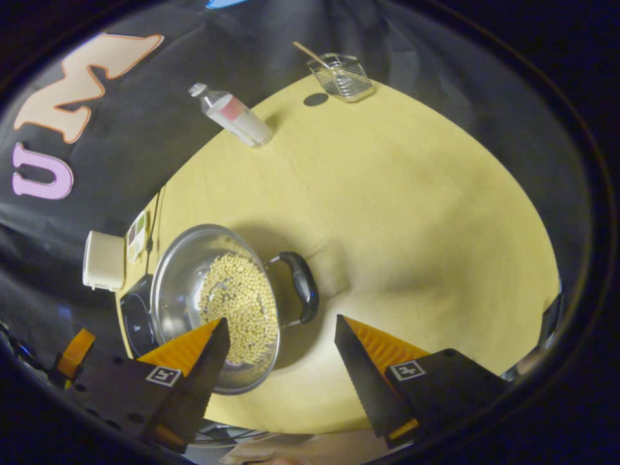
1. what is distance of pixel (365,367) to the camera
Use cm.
about 8.4 cm
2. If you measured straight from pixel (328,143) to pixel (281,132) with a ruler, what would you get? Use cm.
about 11.7 cm
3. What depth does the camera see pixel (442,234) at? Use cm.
about 20.5 cm
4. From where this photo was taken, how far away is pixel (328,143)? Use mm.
about 308 mm
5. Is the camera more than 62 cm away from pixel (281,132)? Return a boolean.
false
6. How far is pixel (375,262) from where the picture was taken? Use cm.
about 22.9 cm
